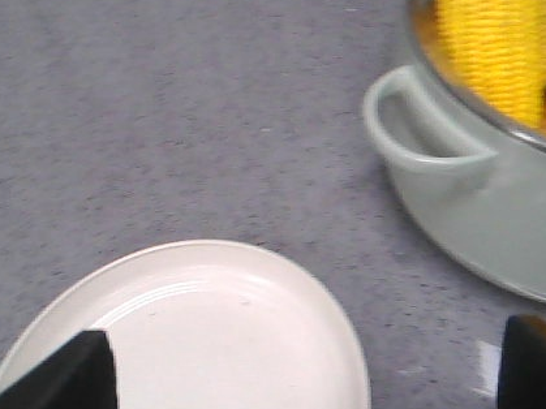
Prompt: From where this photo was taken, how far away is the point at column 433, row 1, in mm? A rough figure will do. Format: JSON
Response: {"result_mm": 331}

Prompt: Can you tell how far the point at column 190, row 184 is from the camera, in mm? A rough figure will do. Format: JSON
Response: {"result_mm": 443}

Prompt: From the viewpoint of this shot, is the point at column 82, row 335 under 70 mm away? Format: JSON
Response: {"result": false}

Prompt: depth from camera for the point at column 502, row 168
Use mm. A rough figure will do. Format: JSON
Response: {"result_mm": 283}

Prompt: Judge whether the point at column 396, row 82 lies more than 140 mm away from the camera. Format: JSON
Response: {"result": true}

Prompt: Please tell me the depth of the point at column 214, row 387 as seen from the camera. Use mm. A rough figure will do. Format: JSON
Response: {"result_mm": 346}

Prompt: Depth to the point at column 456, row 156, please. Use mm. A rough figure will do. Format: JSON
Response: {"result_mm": 277}

